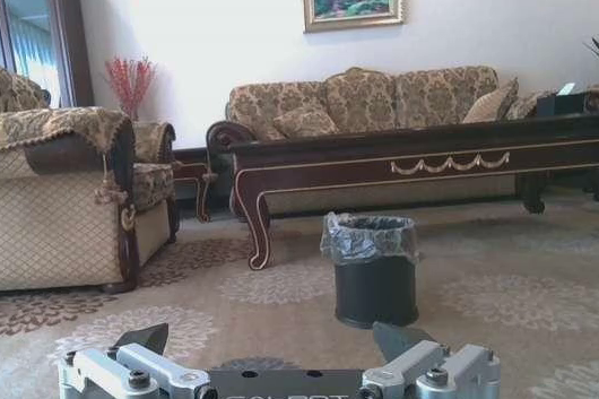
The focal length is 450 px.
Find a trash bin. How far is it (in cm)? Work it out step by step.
Pixel: (372, 249)
Endpoints: (335, 270), (414, 269)
Apparent size = √((414 − 335)² + (270 − 269)²) = 79 px
Physical size ≈ 20.0 cm
Depth = focal length × physical size ÷ apparent size = 450 × 20.0 ÷ 79 = 113.9 cm
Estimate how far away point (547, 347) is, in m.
0.989
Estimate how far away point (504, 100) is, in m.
2.906
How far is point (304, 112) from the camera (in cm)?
326.2
